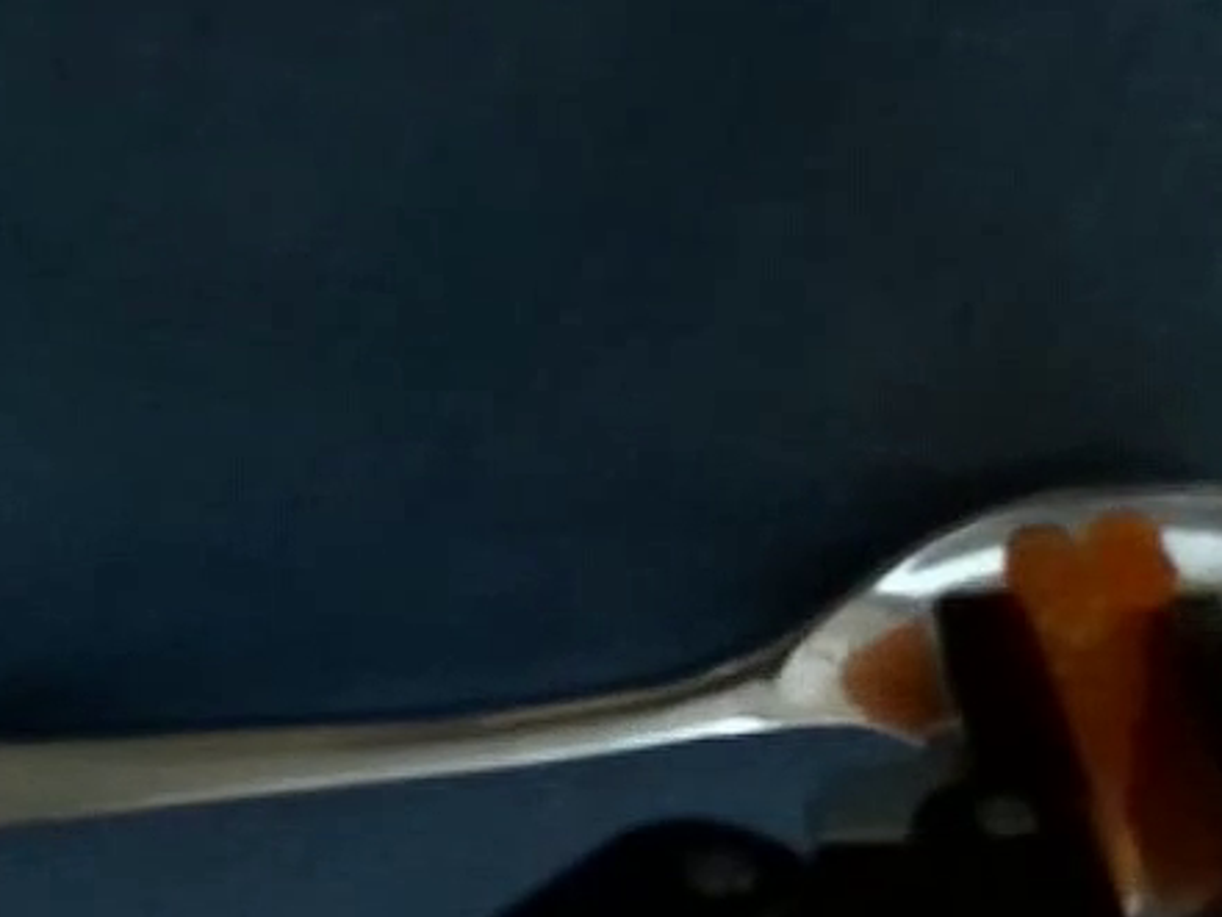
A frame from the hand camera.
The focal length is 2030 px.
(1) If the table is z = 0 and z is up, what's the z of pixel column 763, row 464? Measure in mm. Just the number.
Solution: 0
